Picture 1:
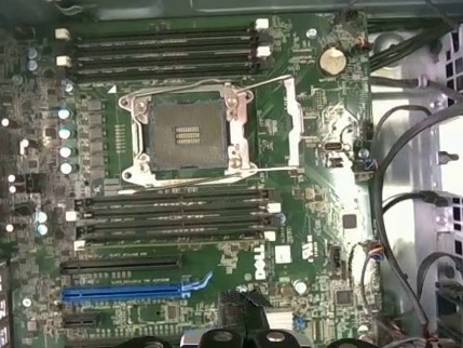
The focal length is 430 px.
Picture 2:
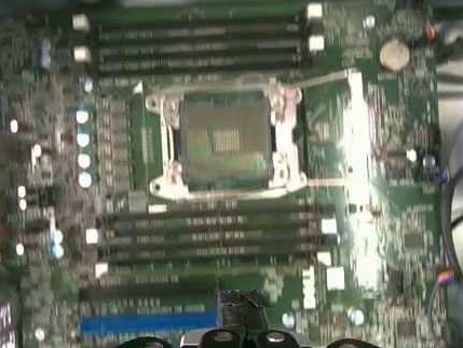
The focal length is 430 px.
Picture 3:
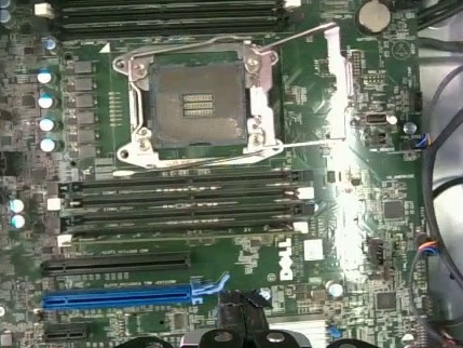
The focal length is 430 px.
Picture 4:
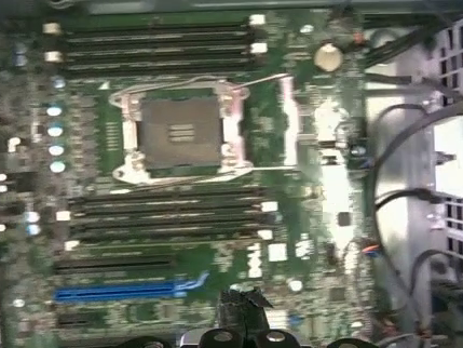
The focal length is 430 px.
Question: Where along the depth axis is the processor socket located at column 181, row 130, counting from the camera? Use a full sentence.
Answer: From the lens, the processor socket located at column 181, row 130 is about 0.318 m away.

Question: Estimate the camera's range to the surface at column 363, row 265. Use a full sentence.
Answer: The surface at column 363, row 265 is at a depth of 0.331 m.

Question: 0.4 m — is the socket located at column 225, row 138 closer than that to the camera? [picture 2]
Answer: yes

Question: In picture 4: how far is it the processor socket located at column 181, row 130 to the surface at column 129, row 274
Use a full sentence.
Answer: The straight-line distance between the processor socket located at column 181, row 130 and the surface at column 129, row 274 is 0.116 m.

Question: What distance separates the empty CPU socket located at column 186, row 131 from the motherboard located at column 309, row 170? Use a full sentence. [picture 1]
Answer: The motherboard located at column 309, row 170 lies at a distance from the empty CPU socket located at column 186, row 131 of about 0.100 m.

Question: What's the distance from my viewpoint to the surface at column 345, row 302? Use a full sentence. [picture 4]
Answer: The distance between the lens and the surface at column 345, row 302 is 0.331 m.

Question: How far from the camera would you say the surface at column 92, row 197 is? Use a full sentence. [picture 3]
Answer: The distance from the camera to the surface at column 92, row 197 comes out to 0.258 m.

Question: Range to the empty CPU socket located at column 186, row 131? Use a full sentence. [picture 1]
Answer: The empty CPU socket located at column 186, row 131 appears at a camera distance of 0.323 m.

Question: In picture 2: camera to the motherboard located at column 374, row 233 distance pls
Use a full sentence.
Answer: The motherboard located at column 374, row 233 has a depth from the camera of 0.284 m.

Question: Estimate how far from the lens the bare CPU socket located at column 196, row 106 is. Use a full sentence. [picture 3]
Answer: The estimated depth of the bare CPU socket located at column 196, row 106 from the camera is 0.263 m.

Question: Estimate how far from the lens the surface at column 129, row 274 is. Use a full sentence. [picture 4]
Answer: The distance from the camera to the surface at column 129, row 274 comes out to 0.318 m.

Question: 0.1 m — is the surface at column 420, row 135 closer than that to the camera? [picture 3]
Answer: no

